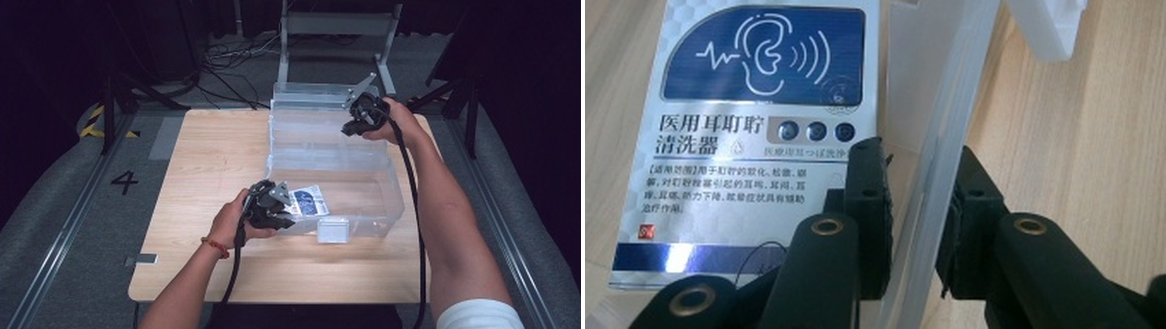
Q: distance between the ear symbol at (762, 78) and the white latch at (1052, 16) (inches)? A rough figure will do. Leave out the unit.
4

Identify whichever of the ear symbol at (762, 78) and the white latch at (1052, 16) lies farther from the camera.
ear symbol

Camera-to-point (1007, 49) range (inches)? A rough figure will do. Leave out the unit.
8

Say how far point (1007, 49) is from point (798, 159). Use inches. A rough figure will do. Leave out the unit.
5

